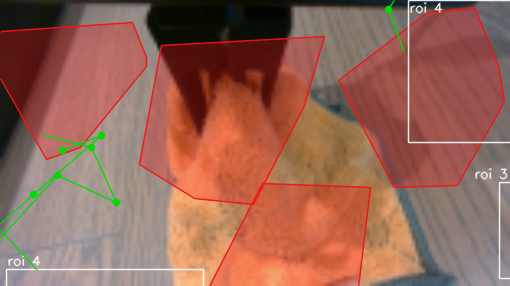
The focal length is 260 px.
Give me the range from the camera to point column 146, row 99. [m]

0.220

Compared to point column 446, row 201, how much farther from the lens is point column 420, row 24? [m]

0.051

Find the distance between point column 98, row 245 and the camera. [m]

0.167

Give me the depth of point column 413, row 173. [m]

0.135

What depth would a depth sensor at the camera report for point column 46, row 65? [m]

0.256

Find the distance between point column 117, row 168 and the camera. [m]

0.193

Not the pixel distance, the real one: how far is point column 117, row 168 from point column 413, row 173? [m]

0.198

